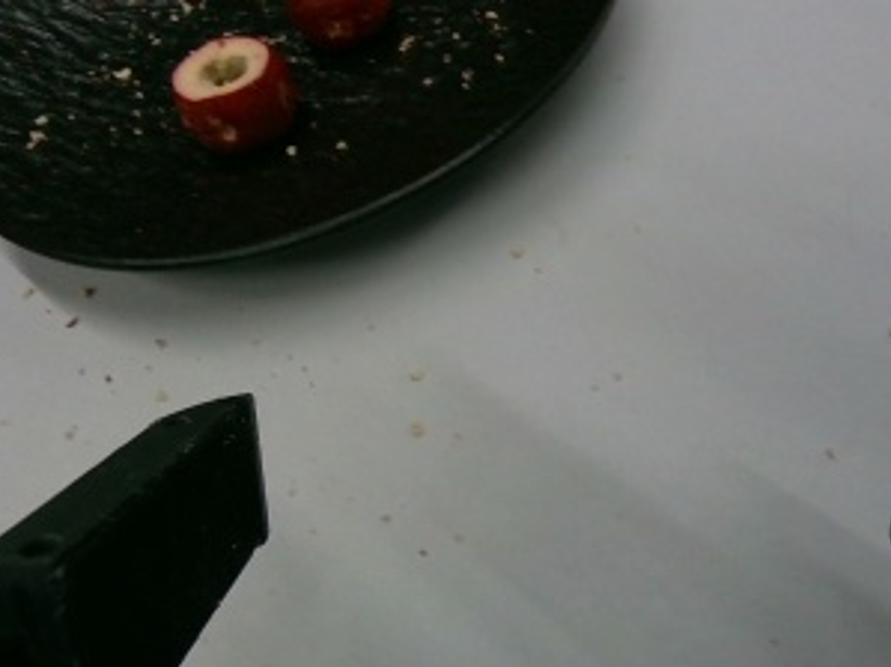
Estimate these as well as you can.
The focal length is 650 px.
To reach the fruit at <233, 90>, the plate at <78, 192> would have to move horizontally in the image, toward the right.
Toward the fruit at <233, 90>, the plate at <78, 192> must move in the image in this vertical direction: up.
